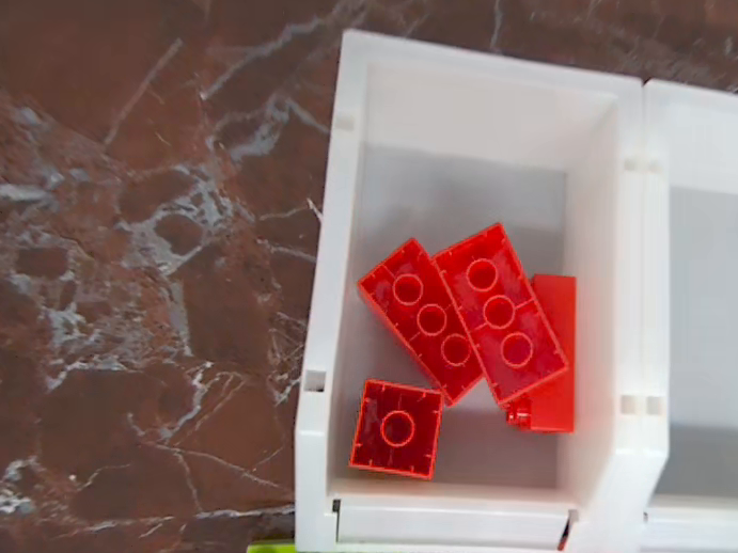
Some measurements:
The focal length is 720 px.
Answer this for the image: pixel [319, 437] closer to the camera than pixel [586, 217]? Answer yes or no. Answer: Yes.
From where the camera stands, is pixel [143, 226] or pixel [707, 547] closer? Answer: Pixel [707, 547].
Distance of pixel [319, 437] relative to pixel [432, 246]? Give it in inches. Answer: 4.6 inches.
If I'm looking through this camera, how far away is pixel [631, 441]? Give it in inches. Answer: 9.7 inches.
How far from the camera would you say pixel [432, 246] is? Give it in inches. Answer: 13.3 inches.
